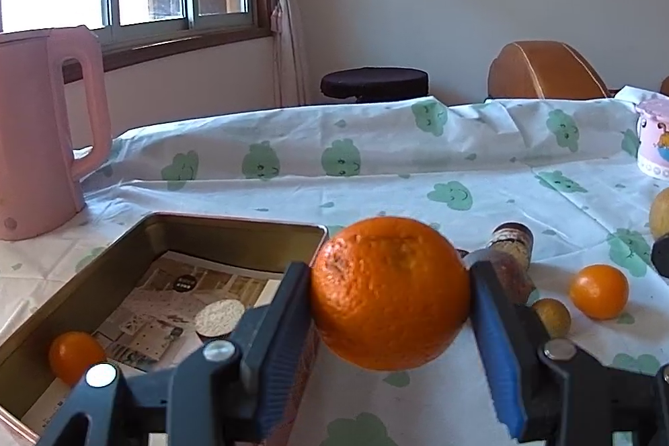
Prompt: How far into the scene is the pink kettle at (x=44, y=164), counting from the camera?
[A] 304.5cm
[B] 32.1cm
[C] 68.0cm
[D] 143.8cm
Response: B

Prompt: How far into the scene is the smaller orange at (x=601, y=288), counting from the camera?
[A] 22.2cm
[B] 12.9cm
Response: A

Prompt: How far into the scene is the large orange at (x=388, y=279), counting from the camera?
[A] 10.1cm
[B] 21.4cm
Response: A

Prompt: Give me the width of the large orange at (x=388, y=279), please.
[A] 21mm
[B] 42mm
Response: B

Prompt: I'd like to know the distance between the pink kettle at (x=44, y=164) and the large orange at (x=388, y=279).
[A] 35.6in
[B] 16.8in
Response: B

